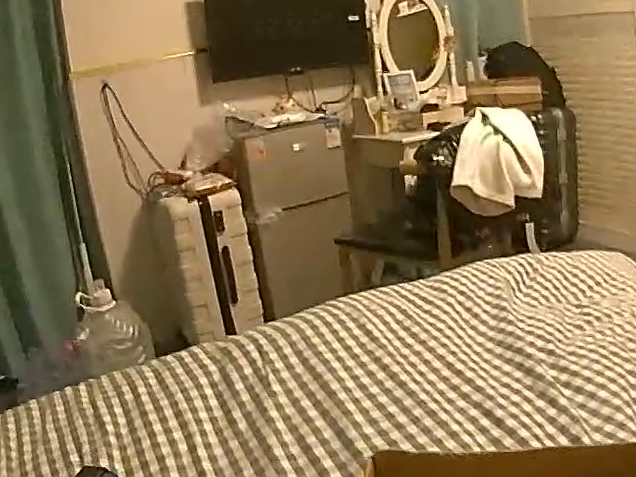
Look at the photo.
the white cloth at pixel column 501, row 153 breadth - 0.8 feet
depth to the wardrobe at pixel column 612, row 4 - 8.4 feet
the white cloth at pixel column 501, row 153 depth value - 5.4 feet
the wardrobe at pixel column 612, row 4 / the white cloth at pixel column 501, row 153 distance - 5.1 feet
